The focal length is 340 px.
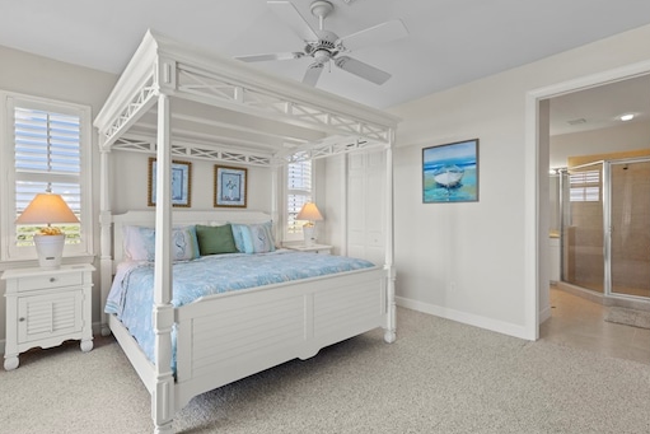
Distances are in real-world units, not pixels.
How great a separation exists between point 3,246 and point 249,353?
2.63 m

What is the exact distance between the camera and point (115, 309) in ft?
10.1

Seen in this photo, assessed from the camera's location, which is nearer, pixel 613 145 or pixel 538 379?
pixel 538 379

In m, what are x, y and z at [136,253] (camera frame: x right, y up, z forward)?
(-1.85, -0.37, 3.43)

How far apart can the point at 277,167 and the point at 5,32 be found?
295 cm

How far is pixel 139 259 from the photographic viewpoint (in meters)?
3.41

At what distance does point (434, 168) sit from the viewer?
4258 millimetres

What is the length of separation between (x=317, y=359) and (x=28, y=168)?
325cm

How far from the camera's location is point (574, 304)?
4707 millimetres

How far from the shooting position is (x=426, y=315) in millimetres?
4256

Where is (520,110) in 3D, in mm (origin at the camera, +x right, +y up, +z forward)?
(2046, 1113, 3486)

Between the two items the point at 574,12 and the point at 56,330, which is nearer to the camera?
the point at 574,12

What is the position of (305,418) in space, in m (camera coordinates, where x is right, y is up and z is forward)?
(-0.12, -1.26, 2.12)

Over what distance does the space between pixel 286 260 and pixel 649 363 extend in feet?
10.8

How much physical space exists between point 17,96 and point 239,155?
87.3 inches

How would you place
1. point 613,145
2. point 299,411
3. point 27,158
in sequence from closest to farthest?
point 299,411 < point 27,158 < point 613,145

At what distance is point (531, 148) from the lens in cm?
337

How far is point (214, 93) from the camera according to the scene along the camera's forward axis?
2.30 m

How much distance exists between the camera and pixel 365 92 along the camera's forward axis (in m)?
4.33

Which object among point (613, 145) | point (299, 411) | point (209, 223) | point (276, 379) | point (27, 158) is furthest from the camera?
point (613, 145)

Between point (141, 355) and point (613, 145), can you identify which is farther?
point (613, 145)

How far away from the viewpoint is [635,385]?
2419 mm

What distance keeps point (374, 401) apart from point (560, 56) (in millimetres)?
3518
